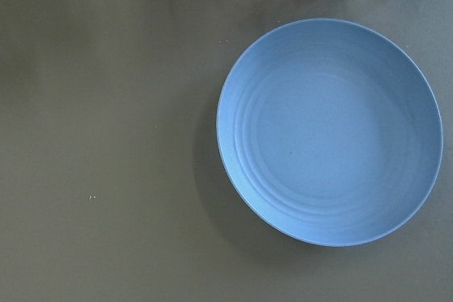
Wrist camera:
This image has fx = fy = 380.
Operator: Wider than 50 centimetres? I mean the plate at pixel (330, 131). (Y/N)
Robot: N.
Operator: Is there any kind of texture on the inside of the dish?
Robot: Yes, faint concentric ridges run around its inner side.
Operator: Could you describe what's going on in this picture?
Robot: A round blue dish sits on a plain, dull grey surface, seen from above. It is empty and casts a soft shadow, and the rest of the surface is almost bare.
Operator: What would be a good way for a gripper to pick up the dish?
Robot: Pinch it gently by the rim.
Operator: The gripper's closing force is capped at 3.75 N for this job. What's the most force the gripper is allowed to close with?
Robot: The gripper may close with at most 3.75 N.
